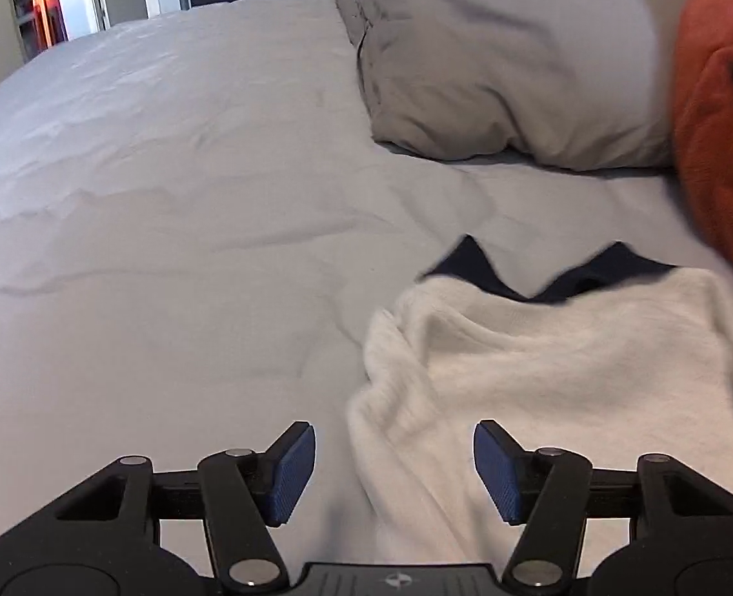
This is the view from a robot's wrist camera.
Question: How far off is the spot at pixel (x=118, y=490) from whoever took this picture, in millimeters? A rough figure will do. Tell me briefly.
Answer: It's 81 mm away.

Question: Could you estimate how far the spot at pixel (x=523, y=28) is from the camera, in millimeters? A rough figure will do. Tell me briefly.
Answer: The camera is 461 mm from the spot at pixel (x=523, y=28).

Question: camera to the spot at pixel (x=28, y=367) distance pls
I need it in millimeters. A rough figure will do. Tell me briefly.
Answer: 276 mm or so.

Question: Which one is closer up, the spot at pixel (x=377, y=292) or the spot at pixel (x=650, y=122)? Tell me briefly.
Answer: Should be the spot at pixel (x=377, y=292).

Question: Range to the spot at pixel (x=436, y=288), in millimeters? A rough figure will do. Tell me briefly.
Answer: It's roughly 263 mm from the lens.

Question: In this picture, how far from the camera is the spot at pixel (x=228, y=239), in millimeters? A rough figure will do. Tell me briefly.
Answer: 360 mm.

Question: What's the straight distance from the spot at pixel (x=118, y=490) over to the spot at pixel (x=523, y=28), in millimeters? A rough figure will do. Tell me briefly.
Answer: Approximately 555 mm.

